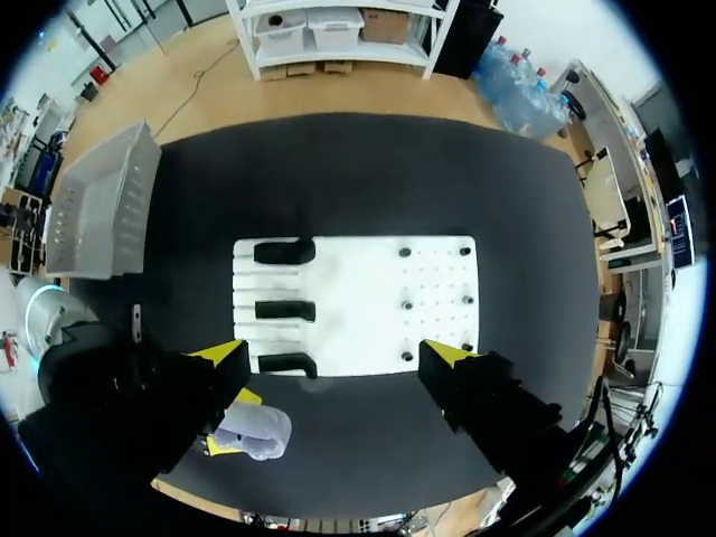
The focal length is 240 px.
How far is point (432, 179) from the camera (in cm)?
28.2
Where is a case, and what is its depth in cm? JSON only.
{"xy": [255, 430], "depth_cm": 9.1}
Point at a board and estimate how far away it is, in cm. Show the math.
Pixel: (358, 281)
Opposite edges: (355, 237), (355, 375)
Apparent size = 375 - 237 = 138 px
Actual size ≈ 15.7 cm
Distance from the camera = focal length * actual size / apparent size = 240 * 15.7 / 138 = 27.3 cm
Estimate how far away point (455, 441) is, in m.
0.240
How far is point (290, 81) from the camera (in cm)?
116.7
